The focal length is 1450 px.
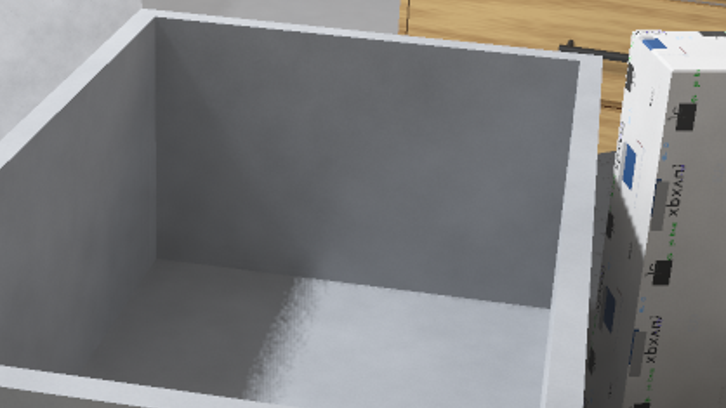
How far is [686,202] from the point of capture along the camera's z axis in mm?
476

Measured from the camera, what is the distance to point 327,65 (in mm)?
616

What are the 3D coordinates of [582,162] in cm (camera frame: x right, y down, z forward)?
(7.6, -1.4, 49.9)

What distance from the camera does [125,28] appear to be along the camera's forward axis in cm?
60.4

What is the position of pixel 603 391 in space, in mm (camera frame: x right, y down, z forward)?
(87, 68, 528)

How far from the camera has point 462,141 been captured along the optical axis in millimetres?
620

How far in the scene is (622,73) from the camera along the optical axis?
176.2cm

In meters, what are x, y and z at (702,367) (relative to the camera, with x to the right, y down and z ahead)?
(0.118, 0.057, 0.505)

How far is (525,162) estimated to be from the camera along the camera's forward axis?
619mm

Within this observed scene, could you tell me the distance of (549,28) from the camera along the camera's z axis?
1.76 meters

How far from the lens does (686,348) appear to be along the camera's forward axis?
0.50 m

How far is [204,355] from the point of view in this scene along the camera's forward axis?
0.59 meters
